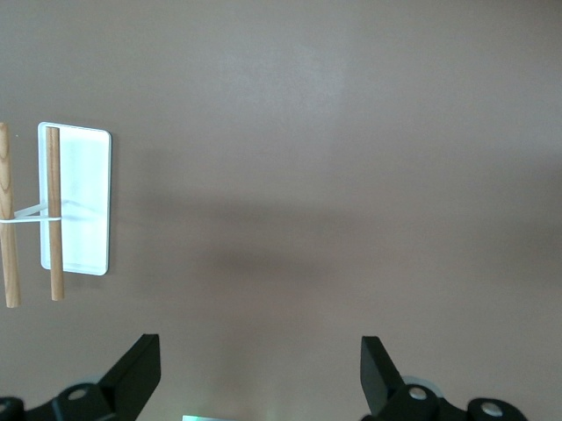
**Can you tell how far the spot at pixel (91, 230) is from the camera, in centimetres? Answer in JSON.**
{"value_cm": 55.1}

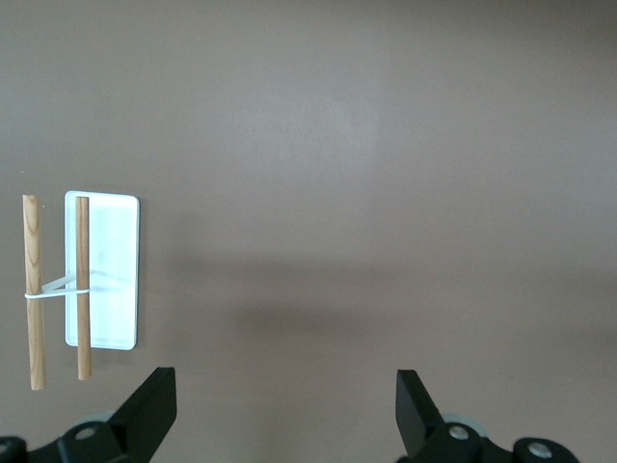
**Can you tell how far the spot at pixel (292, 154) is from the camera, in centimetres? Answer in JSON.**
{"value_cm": 55.0}

